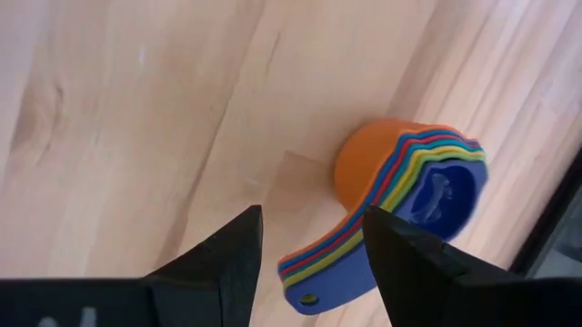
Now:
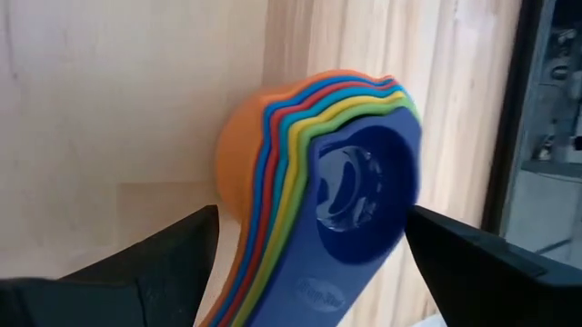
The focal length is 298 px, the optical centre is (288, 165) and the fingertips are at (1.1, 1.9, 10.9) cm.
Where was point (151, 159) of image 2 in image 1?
[308, 141]
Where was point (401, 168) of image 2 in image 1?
[465, 197]
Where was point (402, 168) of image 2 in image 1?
[466, 197]
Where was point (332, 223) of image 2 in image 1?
[412, 216]
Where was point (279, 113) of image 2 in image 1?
[409, 141]
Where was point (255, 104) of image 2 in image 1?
[384, 127]
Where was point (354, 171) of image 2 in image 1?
[433, 189]
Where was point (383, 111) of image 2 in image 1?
[468, 159]
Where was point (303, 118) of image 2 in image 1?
[422, 148]
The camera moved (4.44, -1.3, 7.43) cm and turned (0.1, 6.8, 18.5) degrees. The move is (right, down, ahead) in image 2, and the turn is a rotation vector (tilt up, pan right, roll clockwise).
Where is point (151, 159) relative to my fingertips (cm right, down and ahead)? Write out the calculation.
Same point in image 1: (308, 141)
Lens distortion: small
With the camera's turn undone = (308, 141) rotated by (-0.1, -6.8, -18.5) degrees = (265, 142)
Disparity in x = 265 − 151 = 114 px
Pixels from centre = 265 − 288 = -23 px
Depth = (focal length × move right − pixels from centre × move ahead) ÷ disparity = (298 × 4.44 − (-23) × 7.43) ÷ 114 = (1323.12 − (-170.89)) ÷ 114 = 1494.01 ÷ 114 = 13.1 cm
Right of the camera = (x − centre x) × depth ÷ focal length = (151 − 288) × 13.1 ÷ 298 = -6.0 cm
Down from the camera = (y − centre y) × depth ÷ focal length = (159 − 165) × 13.1 ÷ 298 = -0.3 cm
Offset = (right, down, depth) − fingertips = (-6.0, -0.3, 13.1) − (1.1, 1.9, 10.9) = (-7.1, -2.2, 2.2) cm
Would closing now pinch that exact spot? no
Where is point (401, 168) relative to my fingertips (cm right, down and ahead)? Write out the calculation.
Same point in image 1: (465, 197)
Lens distortion: small, but the shift is too small to rely on once the turn is undone
Depth by eye ≈ 11.3 cm
Right of the camera = (x − centre x) × depth ÷ focal length = (401 − 288) × 11.3 ÷ 298 = 4.3 cm
Down from the camera = (y − centre y) × depth ÷ focal length = (168 − 165) × 11.3 ÷ 298 = 0.1 cm
Offset = (right, down, depth) − fingertips = (4.3, 0.1, 11.3) − (1.1, 1.9, 10.9) = (3.2, -1.8, 0.4) cm
Would closing now pinch that exact spot? maybe
